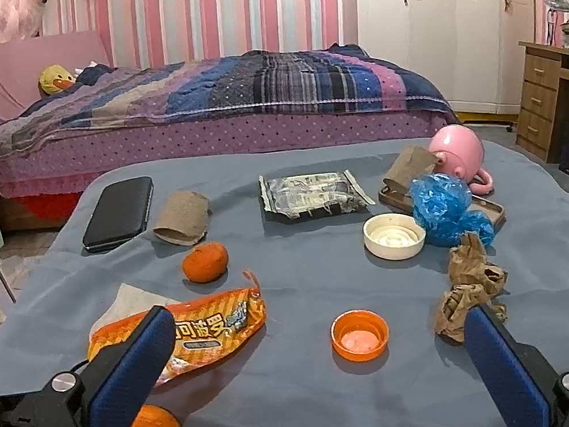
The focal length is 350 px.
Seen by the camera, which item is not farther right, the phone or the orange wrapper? The phone.
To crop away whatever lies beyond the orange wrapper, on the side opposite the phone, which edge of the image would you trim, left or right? Right.
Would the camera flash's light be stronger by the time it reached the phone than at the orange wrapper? No.
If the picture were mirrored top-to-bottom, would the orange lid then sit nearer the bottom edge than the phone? No.
